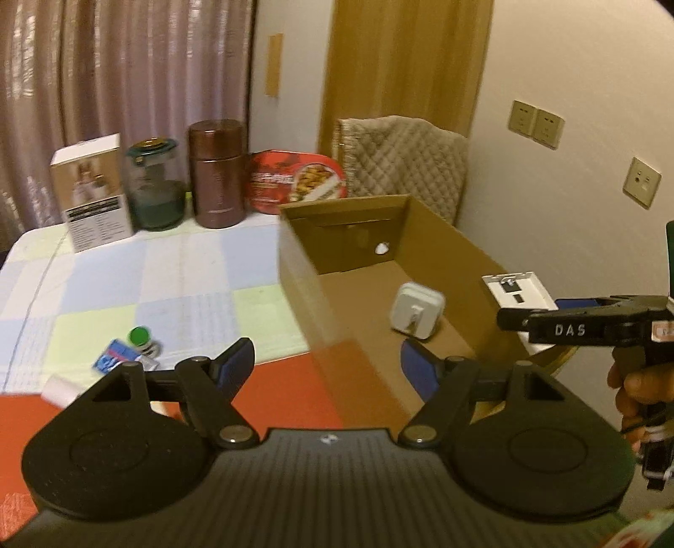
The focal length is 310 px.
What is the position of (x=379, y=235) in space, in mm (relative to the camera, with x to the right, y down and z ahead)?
(80, -50, 497)

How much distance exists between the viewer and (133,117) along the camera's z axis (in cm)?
109.7

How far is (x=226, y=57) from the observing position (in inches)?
44.85

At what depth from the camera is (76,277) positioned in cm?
41.4

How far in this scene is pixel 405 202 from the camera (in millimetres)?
474

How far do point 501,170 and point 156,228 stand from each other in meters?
0.901

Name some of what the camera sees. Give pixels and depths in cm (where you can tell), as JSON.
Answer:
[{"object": "blue packet", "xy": [116, 358]}, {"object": "open cardboard box", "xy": [303, 270], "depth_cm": 32.8}, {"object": "brown canister", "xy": [217, 173], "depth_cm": 52.1}, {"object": "red food package", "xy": [297, 179], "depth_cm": 60.6}, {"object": "white carton", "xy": [91, 192], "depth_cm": 42.7}, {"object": "glass jar", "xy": [156, 186]}]

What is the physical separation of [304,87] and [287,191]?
0.325 metres

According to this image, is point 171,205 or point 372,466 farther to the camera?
point 171,205

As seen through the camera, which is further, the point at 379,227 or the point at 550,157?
the point at 550,157

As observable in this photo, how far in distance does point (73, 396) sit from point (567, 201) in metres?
1.023

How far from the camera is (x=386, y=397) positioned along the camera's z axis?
0.659 feet

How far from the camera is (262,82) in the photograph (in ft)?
3.432

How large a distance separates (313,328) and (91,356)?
29.7 cm

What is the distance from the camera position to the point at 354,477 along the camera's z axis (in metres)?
0.048

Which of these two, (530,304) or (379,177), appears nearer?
(530,304)

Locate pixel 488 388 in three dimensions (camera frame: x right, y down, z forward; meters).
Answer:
(0.050, 0.038, 0.085)

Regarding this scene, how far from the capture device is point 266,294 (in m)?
0.452
